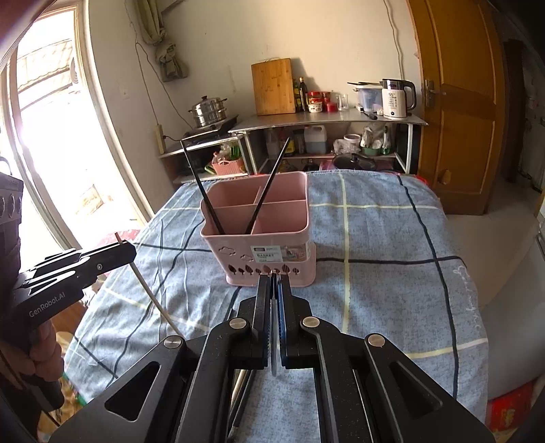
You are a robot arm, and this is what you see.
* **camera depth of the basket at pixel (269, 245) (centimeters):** 26.7
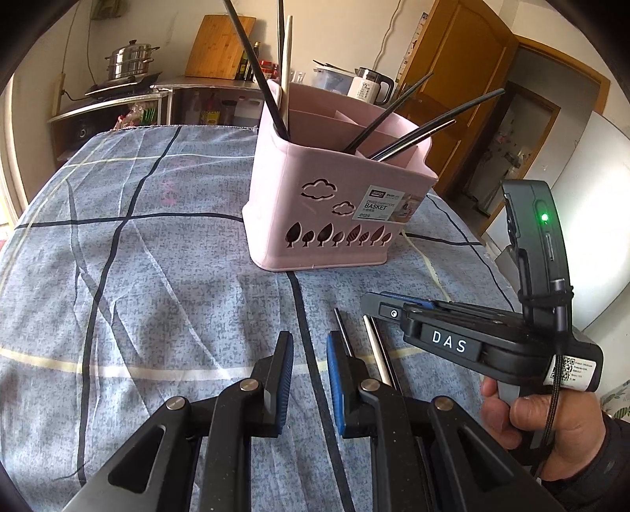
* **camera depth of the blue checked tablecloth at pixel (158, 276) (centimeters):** 16.1
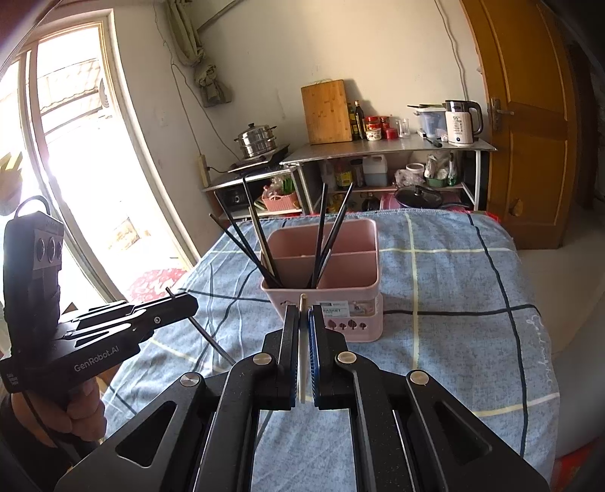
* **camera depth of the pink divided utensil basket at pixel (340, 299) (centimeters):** 26.7
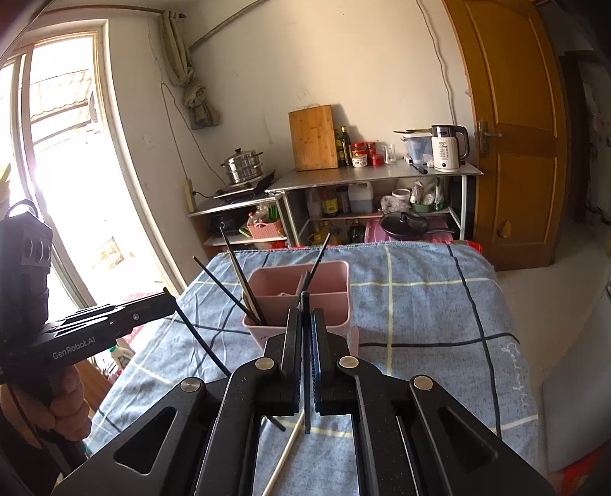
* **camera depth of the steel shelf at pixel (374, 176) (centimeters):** 117.6
